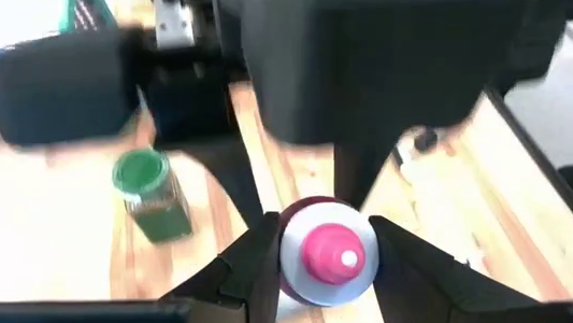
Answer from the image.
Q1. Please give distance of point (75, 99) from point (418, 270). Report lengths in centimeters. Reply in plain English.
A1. The 3D distance between point (75, 99) and point (418, 270) comes to 9.8 cm.

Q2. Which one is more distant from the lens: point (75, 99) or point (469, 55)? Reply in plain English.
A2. Between point (75, 99) and point (469, 55), the object deeper in the scene is point (75, 99).

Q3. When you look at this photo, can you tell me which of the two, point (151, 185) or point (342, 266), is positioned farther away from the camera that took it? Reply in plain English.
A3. Of point (151, 185) and point (342, 266), the more remote from the camera is point (151, 185).

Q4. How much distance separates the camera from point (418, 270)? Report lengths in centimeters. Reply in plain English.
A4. Point (418, 270) appears at a camera distance of 6.9 cm.

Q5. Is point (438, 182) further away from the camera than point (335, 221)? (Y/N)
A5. Y

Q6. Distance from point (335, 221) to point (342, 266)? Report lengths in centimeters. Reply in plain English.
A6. distance from point (342, 266) to point (335, 221) is roughly 1.2 cm

